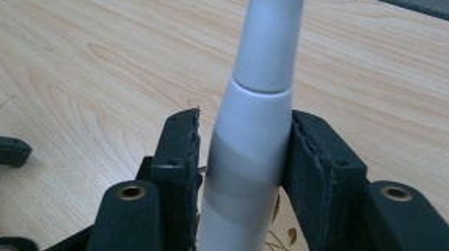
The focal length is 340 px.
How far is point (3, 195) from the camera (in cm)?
23.6
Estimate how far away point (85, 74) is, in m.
0.295
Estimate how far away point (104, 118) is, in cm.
26.6
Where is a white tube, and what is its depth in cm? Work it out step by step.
Location: (253, 121)
Edge pixels: (219, 110), (291, 122)
Size in the image = √((291 − 219)² + (122 − 110)²) = 73 px
True size ≈ 1.8 cm
Distance from the camera = focal length × true size ÷ size in the image = 340 × 1.8 ÷ 73 = 8.4 cm
